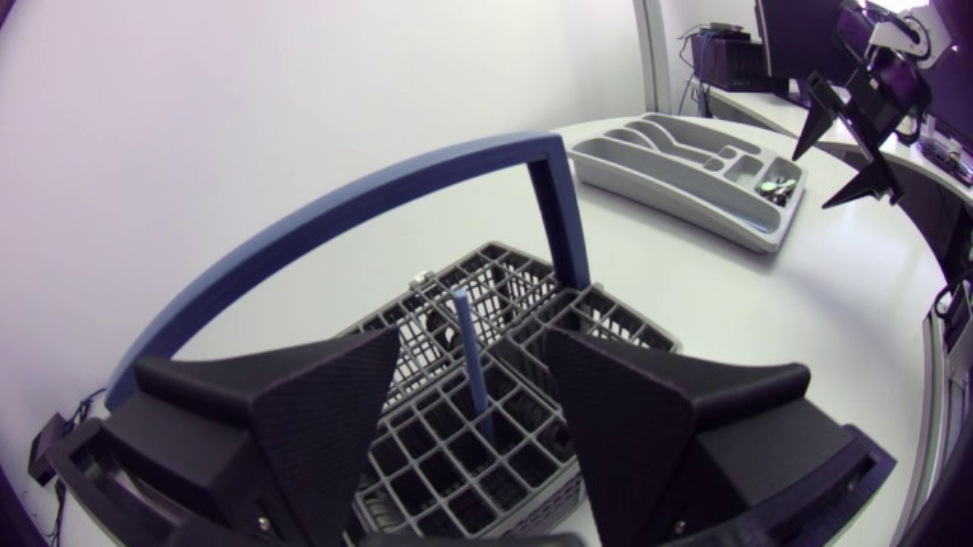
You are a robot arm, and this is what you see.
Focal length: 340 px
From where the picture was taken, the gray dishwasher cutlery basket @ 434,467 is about 12.0 cm away.
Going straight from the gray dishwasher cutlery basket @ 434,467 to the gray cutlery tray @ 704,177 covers 47.4 cm.
